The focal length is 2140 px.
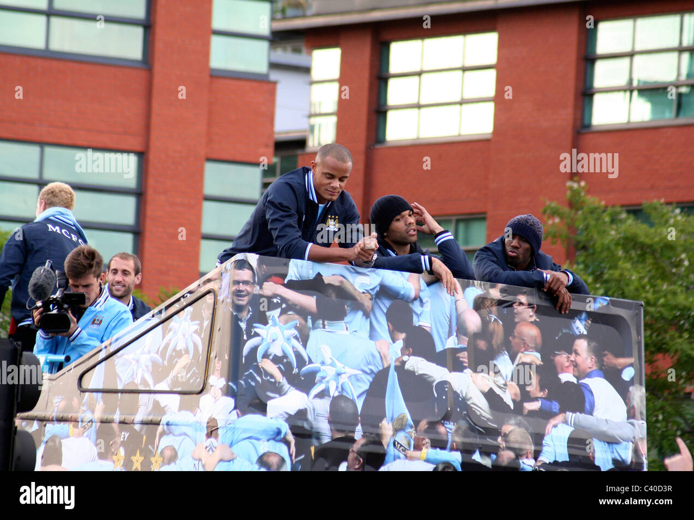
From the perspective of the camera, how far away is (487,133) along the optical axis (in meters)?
53.6

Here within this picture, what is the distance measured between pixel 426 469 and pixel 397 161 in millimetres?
47309

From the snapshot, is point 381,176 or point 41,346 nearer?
point 41,346

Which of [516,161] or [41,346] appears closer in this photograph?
[41,346]

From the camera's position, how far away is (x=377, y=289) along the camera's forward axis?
9.20 metres

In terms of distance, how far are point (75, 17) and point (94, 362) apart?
35.4 meters

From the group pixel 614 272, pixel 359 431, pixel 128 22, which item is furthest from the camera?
pixel 128 22

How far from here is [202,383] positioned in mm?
8437

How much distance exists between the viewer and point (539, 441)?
961 cm

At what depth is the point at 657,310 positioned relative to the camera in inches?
1112

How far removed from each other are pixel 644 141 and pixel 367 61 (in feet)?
33.4

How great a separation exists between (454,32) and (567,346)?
4480cm

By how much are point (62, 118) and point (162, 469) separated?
1441 inches

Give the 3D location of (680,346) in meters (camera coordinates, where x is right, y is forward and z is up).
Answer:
(4.29, 27.50, -1.12)

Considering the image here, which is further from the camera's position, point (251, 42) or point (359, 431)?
point (251, 42)

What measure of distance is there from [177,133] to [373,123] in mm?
12120

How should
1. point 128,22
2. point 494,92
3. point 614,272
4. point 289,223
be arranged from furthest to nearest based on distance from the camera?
point 494,92
point 128,22
point 614,272
point 289,223

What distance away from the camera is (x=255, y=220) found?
456 inches

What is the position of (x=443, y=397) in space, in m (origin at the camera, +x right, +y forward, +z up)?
(0.42, 9.21, -0.59)

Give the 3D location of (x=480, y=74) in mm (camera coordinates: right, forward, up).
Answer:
(3349, 53689, 4666)

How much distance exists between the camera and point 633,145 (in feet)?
163

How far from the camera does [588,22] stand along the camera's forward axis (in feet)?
168

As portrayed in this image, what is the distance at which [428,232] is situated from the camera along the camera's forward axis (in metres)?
11.6
